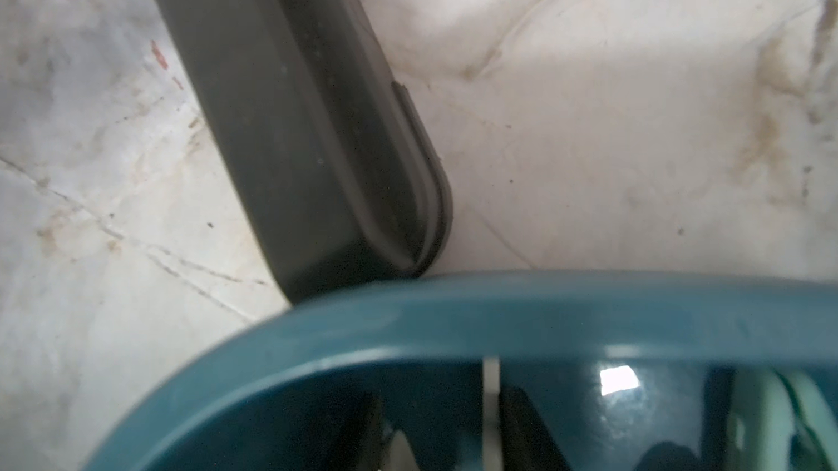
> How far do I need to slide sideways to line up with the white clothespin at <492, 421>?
1.1 cm to the right
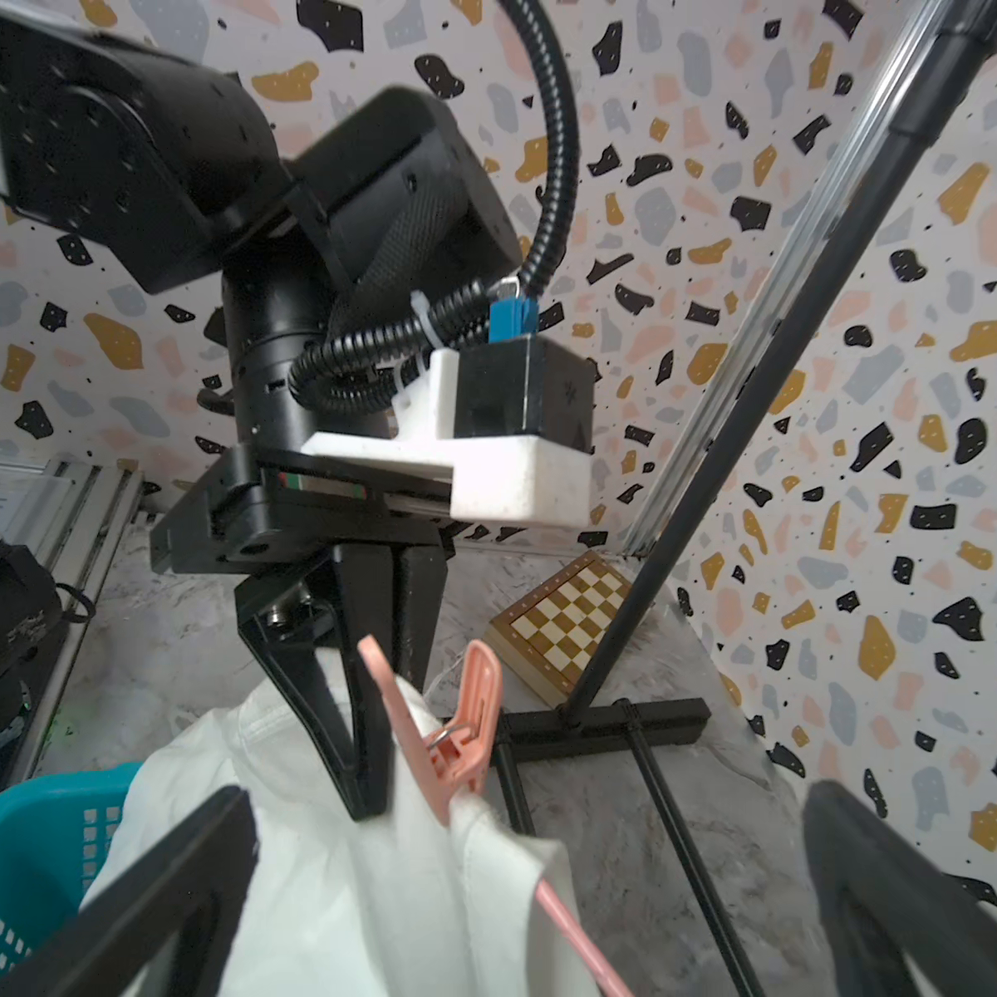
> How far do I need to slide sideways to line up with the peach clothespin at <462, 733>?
2.1 cm to the left
